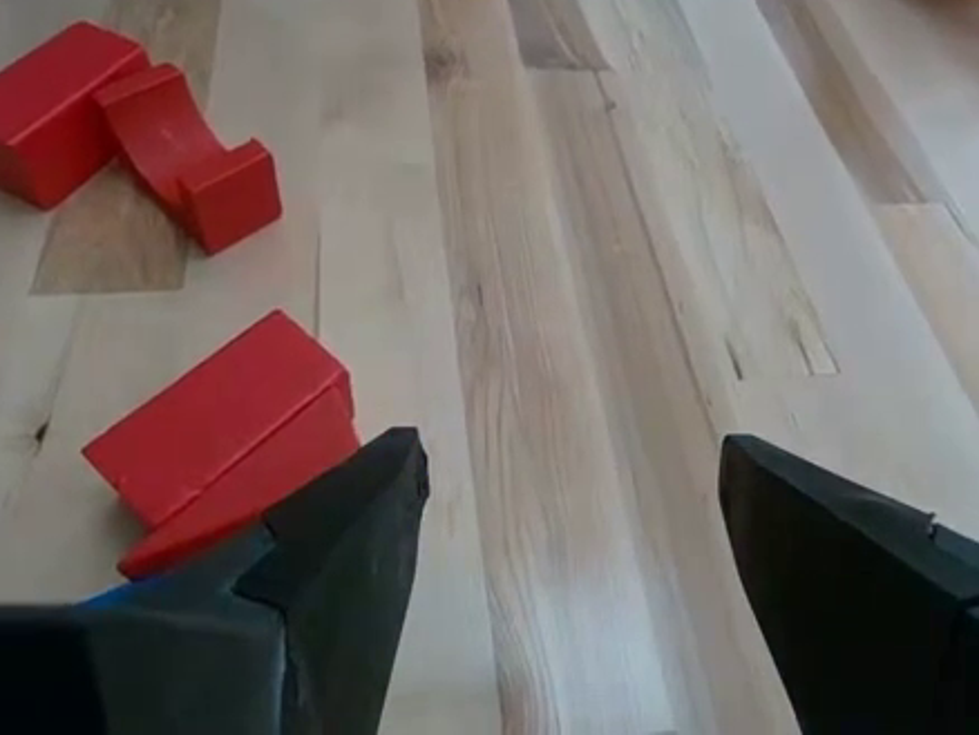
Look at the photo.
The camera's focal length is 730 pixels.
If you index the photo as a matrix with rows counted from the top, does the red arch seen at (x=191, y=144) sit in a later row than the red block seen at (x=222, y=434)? No
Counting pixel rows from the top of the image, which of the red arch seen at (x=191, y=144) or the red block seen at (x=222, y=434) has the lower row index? The red arch
